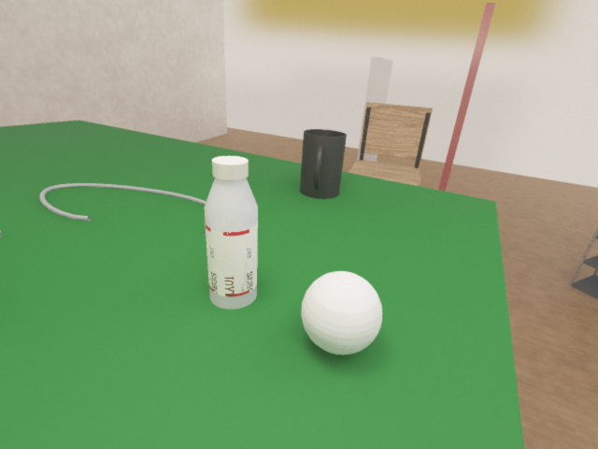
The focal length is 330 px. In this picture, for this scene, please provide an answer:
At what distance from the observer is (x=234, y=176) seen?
0.884 feet

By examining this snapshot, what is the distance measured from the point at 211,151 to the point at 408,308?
0.72m

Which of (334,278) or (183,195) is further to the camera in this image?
(183,195)

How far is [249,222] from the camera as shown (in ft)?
0.94

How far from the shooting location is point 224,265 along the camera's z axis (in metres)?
0.29

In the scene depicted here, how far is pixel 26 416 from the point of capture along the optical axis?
0.21 m

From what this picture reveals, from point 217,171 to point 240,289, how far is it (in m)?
0.11

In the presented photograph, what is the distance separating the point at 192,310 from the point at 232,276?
0.05 m

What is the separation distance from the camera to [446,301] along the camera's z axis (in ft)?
1.15

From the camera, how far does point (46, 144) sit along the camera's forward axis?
84.6cm

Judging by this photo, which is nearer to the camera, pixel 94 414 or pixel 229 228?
pixel 94 414

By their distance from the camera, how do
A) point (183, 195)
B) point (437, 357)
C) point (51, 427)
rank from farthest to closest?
point (183, 195), point (437, 357), point (51, 427)

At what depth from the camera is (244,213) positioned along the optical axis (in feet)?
0.92

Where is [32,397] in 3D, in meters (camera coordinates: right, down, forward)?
(-0.182, 0.118, 0.222)

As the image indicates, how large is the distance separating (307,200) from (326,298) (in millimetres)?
365

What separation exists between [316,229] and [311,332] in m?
0.25

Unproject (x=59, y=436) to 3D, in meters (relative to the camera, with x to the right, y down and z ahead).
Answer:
(-0.147, 0.130, 0.200)

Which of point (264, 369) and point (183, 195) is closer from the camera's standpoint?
point (264, 369)

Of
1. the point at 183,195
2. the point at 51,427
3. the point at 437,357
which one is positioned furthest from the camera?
the point at 183,195

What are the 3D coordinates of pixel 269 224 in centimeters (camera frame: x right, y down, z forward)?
(-4.5, 0.1, 49.3)

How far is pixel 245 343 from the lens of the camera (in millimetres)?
277

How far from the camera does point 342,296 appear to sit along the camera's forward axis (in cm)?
24.5

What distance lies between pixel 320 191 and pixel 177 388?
0.43m
